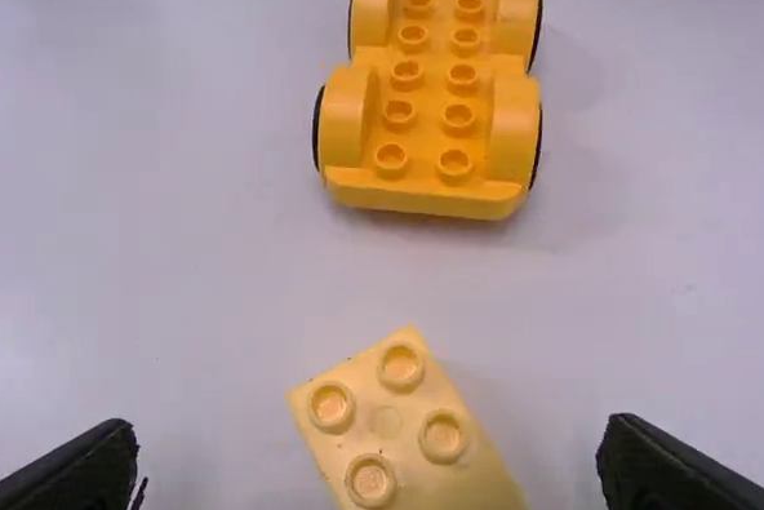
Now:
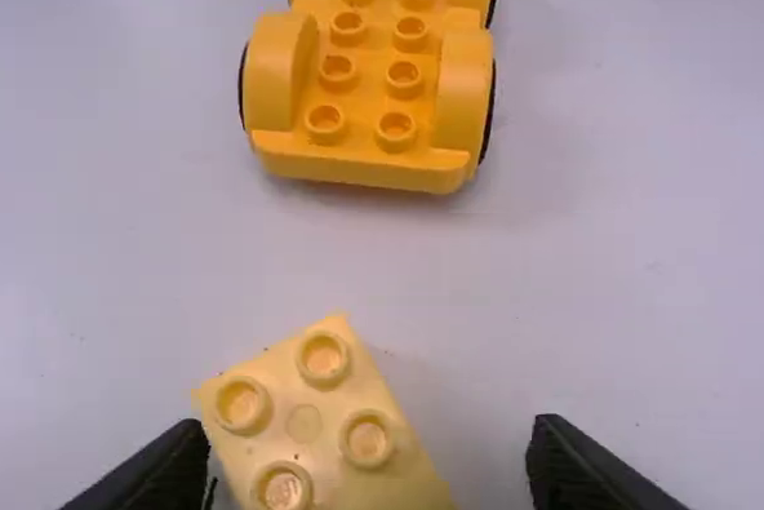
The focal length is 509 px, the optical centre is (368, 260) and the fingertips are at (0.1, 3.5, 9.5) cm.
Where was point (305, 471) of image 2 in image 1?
[389, 464]
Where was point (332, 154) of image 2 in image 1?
[398, 187]
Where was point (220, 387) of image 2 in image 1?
[313, 391]
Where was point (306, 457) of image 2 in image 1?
[389, 452]
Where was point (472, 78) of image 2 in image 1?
[522, 118]
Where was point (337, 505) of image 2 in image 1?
[419, 494]
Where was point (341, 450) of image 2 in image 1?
[420, 446]
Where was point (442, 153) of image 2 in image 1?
[495, 184]
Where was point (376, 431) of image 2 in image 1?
[450, 430]
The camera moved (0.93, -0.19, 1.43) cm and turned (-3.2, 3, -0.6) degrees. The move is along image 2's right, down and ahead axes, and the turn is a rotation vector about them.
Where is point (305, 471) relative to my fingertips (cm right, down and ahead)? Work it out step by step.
Same point in image 1: (389, 464)
Lens distortion: small
With the camera's turn undone = (389, 464) rotated by (3.2, -3, 0.6) degrees = (360, 432)
Disparity in x = 360 - 305 = 55 px
Pixels from centre = 360 - 368 = -8 px
Depth = (focal length × move right - pixels from centre × move ahead) / disparity = (509 × 0.93 - (-8) × 1.43) / 55 = (473.37 - (-11.44)) / 55 = 484.81 / 55 = 8.8 cm
Right of the camera = (x - centre x) × depth / focal length = (305 - 368) × 8.8 / 509 = -1.1 cm
Down from the camera = (y - centre y) × depth / focal length = (471 - 260) × 8.8 / 509 = 3.6 cm
Offset = (right, down, depth) - fingertips = (-1.1, 3.6, 8.8) - (0.1, 3.5, 9.5) = (-1.2, 0.1, -0.7) cm
Is that point where the fingertips would close? yes
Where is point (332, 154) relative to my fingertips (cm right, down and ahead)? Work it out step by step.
Same point in image 1: (398, 187)
Lens distortion: small
With the camera's turn undone = (398, 187) rotated by (3.2, -3, 0.6) degrees = (372, 158)
Disparity in x = 372 - 332 = 40 px
Pixels from centre = 372 - 368 = 4 px
Depth = (focal length × move right - pixels from centre × move ahead) / disparity = (509 × 0.93 - 4 × 1.43) / 40 = (473.37 - 5.72) / 40 = 467.65 / 40 = 11.7 cm
Right of the camera = (x - centre x) × depth / focal length = (332 - 368) × 11.7 / 509 = -0.8 cm
Down from the camera = (y - centre y) × depth / focal length = (154 - 260) × 11.7 / 509 = -2.4 cm
Offset = (right, down, depth) - fingertips = (-0.8, -2.4, 11.7) - (0.1, 3.5, 9.5) = (-0.9, -5.9, 2.2) cm
Is that point where the fingertips would close? no
